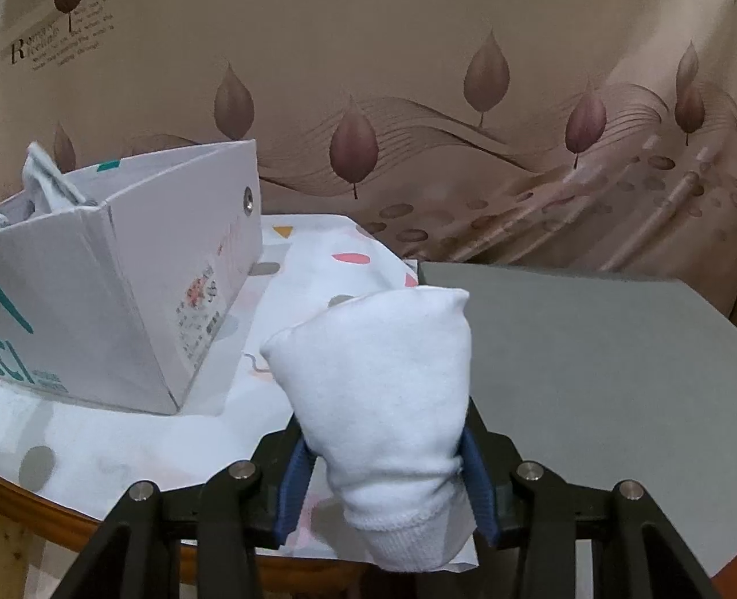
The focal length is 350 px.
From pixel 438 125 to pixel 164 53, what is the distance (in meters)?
0.35

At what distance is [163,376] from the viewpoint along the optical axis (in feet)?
0.49

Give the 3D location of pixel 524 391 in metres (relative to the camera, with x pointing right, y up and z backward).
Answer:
(0.111, -0.066, -0.228)

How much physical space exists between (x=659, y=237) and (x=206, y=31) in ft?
2.28

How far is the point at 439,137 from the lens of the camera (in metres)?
0.38

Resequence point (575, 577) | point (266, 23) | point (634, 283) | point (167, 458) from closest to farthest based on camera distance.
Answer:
point (575, 577)
point (167, 458)
point (266, 23)
point (634, 283)

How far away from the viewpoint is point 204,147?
29.3 centimetres

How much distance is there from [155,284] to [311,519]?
12.6 centimetres

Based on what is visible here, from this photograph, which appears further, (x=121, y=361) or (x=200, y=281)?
(x=200, y=281)

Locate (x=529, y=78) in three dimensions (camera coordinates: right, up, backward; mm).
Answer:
(180, 255, -314)

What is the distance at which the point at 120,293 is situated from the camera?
0.12m

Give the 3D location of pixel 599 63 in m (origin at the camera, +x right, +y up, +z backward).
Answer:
(0.275, 0.291, -0.285)

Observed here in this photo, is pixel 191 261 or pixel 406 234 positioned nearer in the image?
pixel 191 261

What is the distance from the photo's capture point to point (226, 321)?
23.9 centimetres

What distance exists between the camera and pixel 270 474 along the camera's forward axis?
3.03 inches

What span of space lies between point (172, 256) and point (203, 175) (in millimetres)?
65

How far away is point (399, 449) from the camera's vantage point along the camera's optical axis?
8.6 cm

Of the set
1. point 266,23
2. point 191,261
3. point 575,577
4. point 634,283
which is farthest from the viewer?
point 634,283

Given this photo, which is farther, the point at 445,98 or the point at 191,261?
the point at 445,98

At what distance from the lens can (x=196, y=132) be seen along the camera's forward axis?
0.37m

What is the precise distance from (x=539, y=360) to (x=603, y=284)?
0.23 metres

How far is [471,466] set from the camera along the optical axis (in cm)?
8.5

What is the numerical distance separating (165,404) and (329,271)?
182 millimetres
